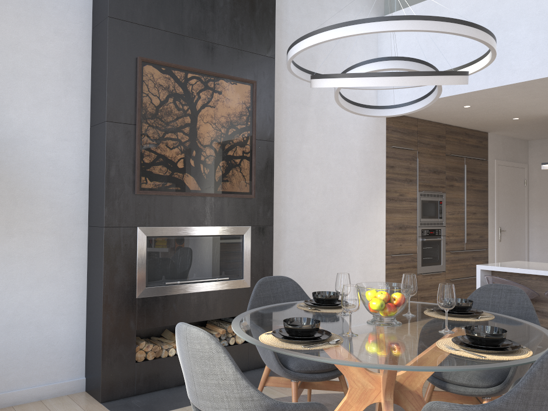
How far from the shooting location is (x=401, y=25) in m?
2.08

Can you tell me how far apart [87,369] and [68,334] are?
0.29 metres

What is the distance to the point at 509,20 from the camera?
15.4 feet

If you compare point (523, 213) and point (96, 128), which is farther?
point (523, 213)

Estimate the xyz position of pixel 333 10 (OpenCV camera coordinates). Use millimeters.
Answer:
(625, -2056, 5443)

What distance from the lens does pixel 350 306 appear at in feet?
7.40

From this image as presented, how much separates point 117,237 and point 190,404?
1.25 metres

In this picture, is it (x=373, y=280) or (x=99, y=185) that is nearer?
(x=99, y=185)

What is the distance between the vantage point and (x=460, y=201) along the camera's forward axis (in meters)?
6.91

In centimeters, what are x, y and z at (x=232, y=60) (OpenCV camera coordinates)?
(-34, -119, 425)

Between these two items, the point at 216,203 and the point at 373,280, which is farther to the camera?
the point at 373,280

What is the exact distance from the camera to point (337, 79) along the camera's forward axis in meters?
2.32

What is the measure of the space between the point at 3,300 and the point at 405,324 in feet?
8.60

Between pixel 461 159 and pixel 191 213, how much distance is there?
171 inches

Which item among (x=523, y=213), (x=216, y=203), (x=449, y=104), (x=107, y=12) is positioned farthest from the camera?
(x=523, y=213)

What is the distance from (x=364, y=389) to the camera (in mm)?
2533

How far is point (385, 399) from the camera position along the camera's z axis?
2.37 m

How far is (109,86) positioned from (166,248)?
1.24m

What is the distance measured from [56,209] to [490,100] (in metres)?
4.26

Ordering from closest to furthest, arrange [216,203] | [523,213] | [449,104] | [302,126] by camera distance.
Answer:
[216,203], [302,126], [449,104], [523,213]

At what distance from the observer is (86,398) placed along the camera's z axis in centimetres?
364

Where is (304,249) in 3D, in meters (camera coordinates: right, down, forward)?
(0.30, 0.44, 5.16)

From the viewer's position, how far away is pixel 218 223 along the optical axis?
4.15m
